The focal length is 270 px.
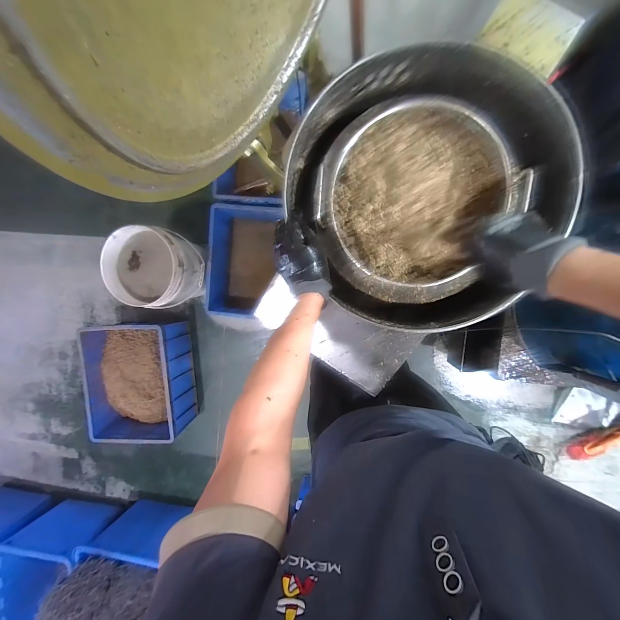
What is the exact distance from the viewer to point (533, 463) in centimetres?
49.2

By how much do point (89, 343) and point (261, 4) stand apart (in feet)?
4.448

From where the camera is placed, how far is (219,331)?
4.595ft

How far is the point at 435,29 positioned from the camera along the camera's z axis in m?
0.818

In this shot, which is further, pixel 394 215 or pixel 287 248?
pixel 394 215

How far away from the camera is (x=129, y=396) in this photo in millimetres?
1218

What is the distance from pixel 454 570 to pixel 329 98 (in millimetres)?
627

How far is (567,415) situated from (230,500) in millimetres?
1691

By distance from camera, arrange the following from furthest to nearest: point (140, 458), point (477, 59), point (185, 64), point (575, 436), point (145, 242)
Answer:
point (140, 458) → point (575, 436) → point (145, 242) → point (477, 59) → point (185, 64)

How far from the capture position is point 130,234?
3.378 ft

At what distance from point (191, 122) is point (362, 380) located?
489 millimetres

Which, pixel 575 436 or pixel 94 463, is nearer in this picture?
pixel 575 436

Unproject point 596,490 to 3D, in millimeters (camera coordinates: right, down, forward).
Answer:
(1277, 808, 1221)

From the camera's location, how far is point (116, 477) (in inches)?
59.06

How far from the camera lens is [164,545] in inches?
9.04

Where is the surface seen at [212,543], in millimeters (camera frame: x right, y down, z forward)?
(-74, 177, 207)

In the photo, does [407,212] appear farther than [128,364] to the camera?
No

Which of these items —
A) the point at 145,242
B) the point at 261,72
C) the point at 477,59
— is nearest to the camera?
the point at 261,72

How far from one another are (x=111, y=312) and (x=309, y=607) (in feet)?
5.823

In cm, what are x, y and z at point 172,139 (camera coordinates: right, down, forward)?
(-12.9, -15.9, 25.5)

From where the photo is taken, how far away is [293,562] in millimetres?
191

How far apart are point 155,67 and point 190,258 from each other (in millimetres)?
1018

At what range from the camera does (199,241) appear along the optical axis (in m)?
1.254
